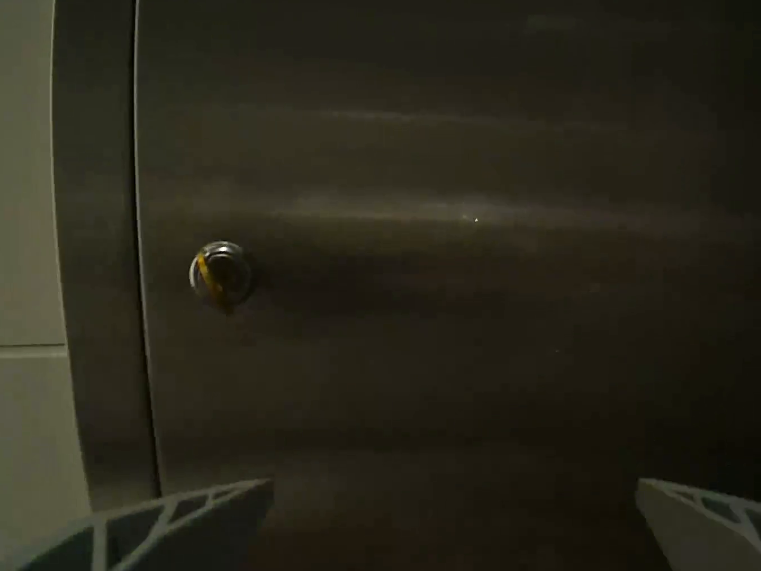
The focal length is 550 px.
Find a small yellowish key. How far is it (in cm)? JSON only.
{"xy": [205, 271], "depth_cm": 17.5}
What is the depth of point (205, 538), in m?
0.09
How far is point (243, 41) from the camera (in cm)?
16.3
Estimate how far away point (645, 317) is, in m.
0.24
